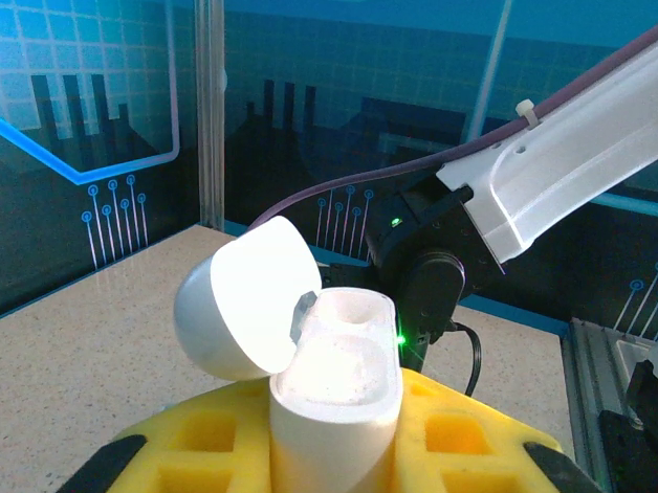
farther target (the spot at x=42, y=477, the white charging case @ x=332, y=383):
the spot at x=42, y=477
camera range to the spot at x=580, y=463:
42.6 centimeters
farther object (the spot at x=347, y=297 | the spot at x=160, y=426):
the spot at x=347, y=297
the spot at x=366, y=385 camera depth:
6.5 centimeters
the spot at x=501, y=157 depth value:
23.1 centimeters
